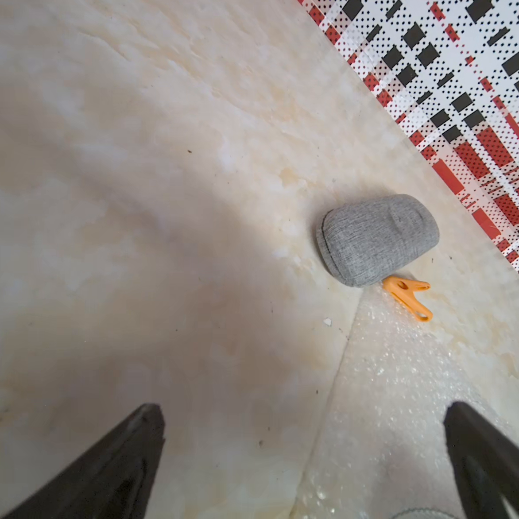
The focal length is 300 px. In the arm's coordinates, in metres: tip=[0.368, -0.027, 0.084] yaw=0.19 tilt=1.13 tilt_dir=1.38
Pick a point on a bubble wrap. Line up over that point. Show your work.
Bubble wrap: pixel (378, 468)
Going straight down, the gripper lands at: (213, 425)
Error right in the image ~ 0.116 m
Error up in the image ~ -0.021 m
Image right, in the arm's axes = (cos(yaw), sin(yaw)) = (cos(0.19), sin(0.19)) = (0.982, 0.189)
Image up, in the arm's axes = (-sin(yaw), cos(yaw)) = (-0.189, 0.982)
Move = error right * image right + error up * image up = 0.116 * (0.982, 0.189) + (-0.021) * (-0.189, 0.982) = (0.118, 0.001) m
New position = tip + move = (0.368, -0.027) + (0.118, 0.001) = (0.486, -0.026) m
Distance to move = sqrt(0.118**2 + 0.001**2) = 0.118 m
Lined up before moving (within 0.02 m)? 0.118 >= 0.02, so no
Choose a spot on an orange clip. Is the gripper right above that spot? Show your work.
Orange clip: pixel (399, 287)
Going straight down, the gripper lands at: (213, 425)
Error right in the image ~ 0.149 m
Error up in the image ~ 0.102 m
Image right, in the arm's axes = (cos(yaw), sin(yaw)) = (cos(0.19), sin(0.19)) = (0.982, 0.189)
Image up, in the arm's axes = (-sin(yaw), cos(yaw)) = (-0.189, 0.982)
Move = error right * image right + error up * image up = 0.149 * (0.982, 0.189) + 0.102 * (-0.189, 0.982) = (0.127, 0.128) m
New position = tip + move = (0.368, -0.027) + (0.127, 0.128) = (0.495, 0.101) m
Distance to move = sqrt(0.127**2 + 0.128**2) = 0.180 m
Lined up (within 0.02 m)? 0.180 >= 0.02, so no
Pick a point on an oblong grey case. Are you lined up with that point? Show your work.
Oblong grey case: pixel (373, 235)
Going straight down, the gripper lands at: (213, 425)
Error right in the image ~ 0.088 m
Error up in the image ~ 0.115 m
Image right, in the arm's axes = (cos(yaw), sin(yaw)) = (cos(0.19), sin(0.19)) = (0.982, 0.189)
Image up, in the arm's axes = (-sin(yaw), cos(yaw)) = (-0.189, 0.982)
Move = error right * image right + error up * image up = 0.088 * (0.982, 0.189) + 0.115 * (-0.189, 0.982) = (0.065, 0.130) m
New position = tip + move = (0.368, -0.027) + (0.065, 0.130) = (0.433, 0.103) m
Distance to move = sqrt(0.065**2 + 0.130**2) = 0.145 m
Lined up (within 0.02 m)? 0.145 >= 0.02, so no
